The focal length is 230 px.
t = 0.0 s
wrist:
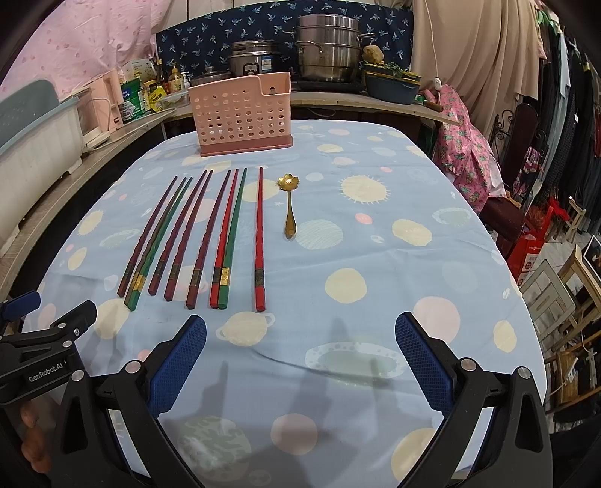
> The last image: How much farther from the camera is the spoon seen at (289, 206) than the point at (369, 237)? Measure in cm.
3.6
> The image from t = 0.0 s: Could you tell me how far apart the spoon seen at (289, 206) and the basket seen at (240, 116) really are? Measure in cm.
22.4
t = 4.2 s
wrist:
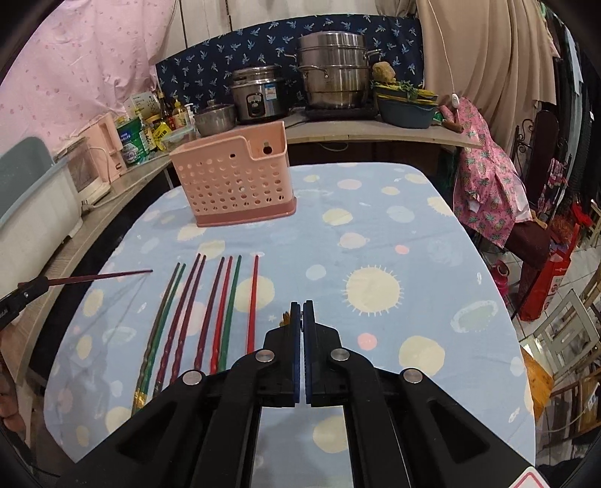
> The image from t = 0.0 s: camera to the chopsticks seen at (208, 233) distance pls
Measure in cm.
23.9
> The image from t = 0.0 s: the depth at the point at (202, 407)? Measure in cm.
12.3
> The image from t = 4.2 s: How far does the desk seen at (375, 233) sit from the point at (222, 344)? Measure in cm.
24.4
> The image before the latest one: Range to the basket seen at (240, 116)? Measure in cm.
35.2
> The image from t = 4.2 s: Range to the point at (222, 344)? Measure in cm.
22.1
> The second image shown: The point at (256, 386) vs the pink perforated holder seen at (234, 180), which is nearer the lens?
point at (256, 386)
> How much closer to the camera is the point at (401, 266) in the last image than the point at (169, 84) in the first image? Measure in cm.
53.3
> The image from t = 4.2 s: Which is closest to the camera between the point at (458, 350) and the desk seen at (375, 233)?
point at (458, 350)
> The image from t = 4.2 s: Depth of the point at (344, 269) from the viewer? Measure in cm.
27.7
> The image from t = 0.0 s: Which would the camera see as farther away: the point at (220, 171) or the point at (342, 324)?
point at (220, 171)
